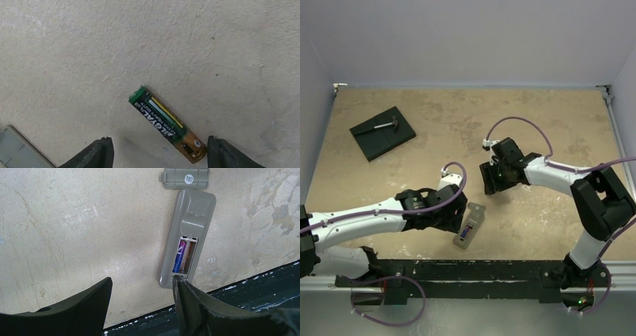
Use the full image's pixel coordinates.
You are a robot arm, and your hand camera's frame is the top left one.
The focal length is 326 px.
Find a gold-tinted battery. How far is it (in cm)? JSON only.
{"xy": [168, 123], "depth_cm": 15.1}
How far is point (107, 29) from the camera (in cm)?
14.7
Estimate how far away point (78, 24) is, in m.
0.15
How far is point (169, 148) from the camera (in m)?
0.16
